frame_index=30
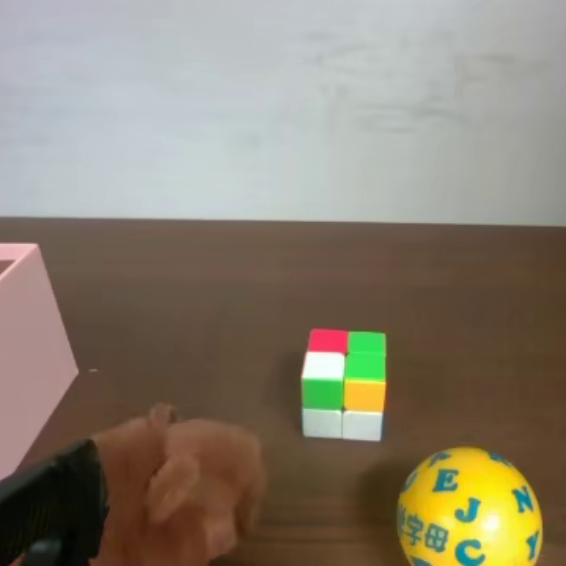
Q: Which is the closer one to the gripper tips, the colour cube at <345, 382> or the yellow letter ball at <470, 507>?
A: The yellow letter ball.
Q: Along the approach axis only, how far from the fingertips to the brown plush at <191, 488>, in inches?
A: 3.3 inches.
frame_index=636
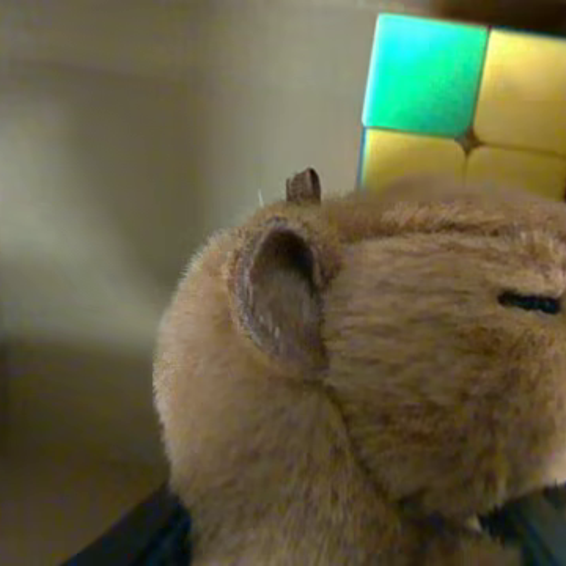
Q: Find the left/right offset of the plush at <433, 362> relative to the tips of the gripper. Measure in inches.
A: Right by 0.4 inches.
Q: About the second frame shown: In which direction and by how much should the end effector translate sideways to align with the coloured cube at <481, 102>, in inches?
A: Right by 1.2 inches.
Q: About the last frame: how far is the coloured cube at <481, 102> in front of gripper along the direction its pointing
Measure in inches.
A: 2.0 inches.
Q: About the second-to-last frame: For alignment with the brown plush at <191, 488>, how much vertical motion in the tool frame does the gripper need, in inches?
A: Down by 3.8 inches.
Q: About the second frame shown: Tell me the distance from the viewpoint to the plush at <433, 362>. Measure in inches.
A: 2.6 inches.
